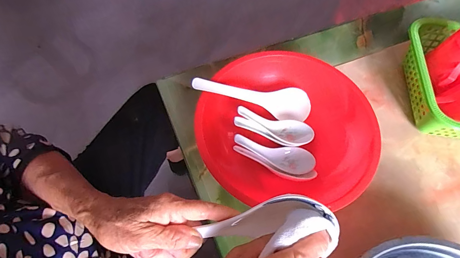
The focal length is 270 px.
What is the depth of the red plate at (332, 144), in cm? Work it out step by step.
Edges: (193, 130), (380, 130)
True span ≈ 28.3 cm
Span in pixels = 380 − 193 = 187 px
Distance from the camera = focal length × true span ÷ span in pixels = 270 × 28.3 ÷ 187 = 40.9 cm
